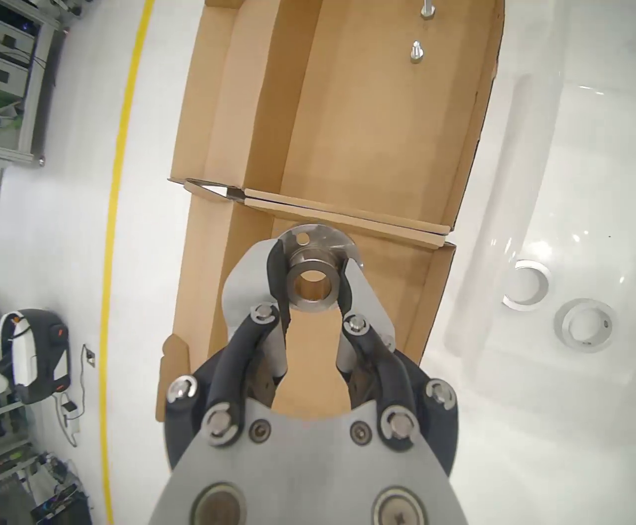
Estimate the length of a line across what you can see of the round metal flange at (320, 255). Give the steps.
Actual size ≈ 4.5 cm
Edge pixels: (316, 224), (329, 307)
Size in the image = √((329 − 316)² + (307 − 224)²) = 84 px
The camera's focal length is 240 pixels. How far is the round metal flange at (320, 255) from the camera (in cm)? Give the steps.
Depth = focal length × actual size / size in the image = 240 × 4.5 / 84 = 12.9 cm
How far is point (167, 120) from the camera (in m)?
1.338
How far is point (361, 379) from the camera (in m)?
0.080
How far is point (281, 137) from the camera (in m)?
0.300
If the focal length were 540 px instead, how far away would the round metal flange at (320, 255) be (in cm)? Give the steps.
Depth = focal length × actual size / size in the image = 540 × 4.5 / 84 = 28.9 cm
